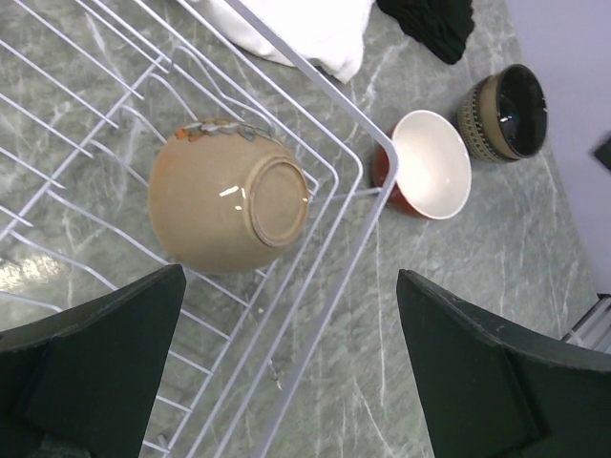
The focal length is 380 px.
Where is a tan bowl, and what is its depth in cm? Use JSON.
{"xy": [227, 188], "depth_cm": 21.8}
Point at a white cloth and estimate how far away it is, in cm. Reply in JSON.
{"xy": [323, 31], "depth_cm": 37.1}
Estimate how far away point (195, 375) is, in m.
0.305
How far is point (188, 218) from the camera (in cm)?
22.3
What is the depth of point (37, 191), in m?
0.267
